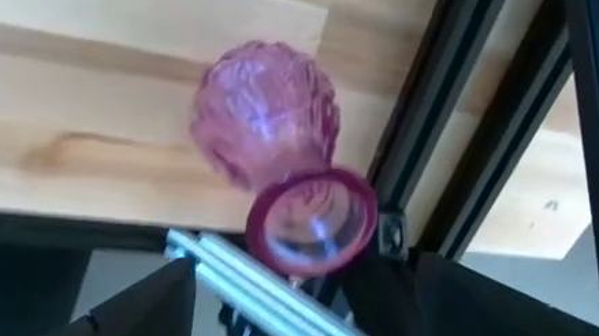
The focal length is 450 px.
Side offset from my fingertips to the pink vase at (x=264, y=117)?
Answer:
1.1 centimeters to the left.
With 7 centimeters more along my pointing direction, would I still be short of the pink vase at (x=264, y=117)?
Answer:
No.
Camera frame question: should the TCP go up or down to point at the pink vase at (x=264, y=117)?
Answer:
Up.
